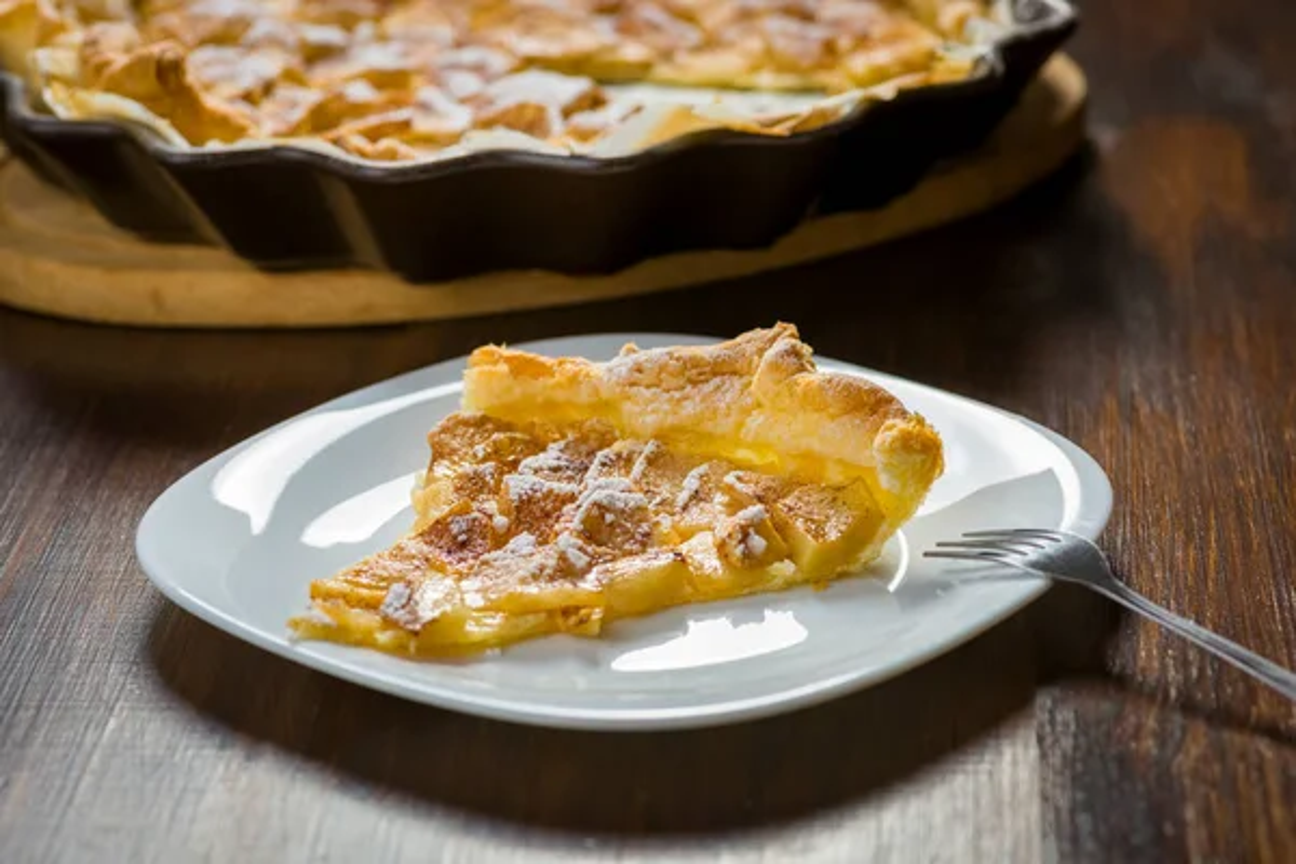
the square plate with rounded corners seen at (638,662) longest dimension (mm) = 225
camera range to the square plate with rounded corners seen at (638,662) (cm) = 66
